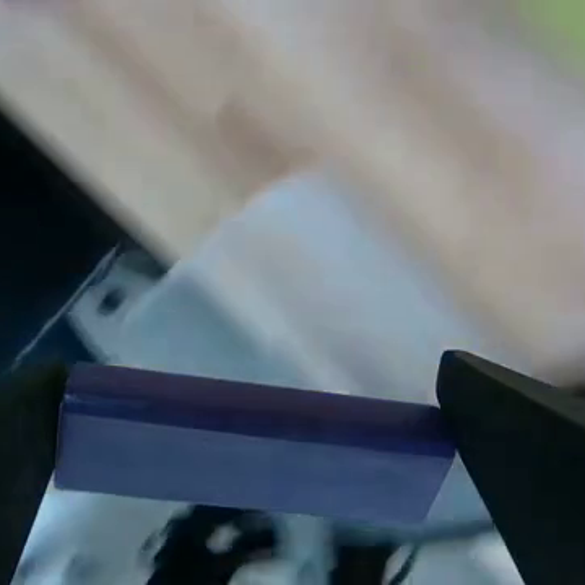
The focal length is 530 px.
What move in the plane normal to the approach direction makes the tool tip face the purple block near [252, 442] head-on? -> left by 0.4 centimeters, down by 0.5 centimeters
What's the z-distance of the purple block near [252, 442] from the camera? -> 9.7 centimeters
